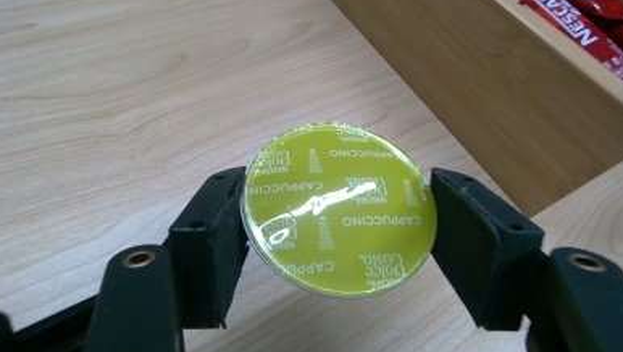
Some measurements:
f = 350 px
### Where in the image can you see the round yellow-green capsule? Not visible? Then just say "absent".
(336, 207)

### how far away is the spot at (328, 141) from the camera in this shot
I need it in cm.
9.1cm

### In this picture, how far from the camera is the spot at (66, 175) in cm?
16.5cm

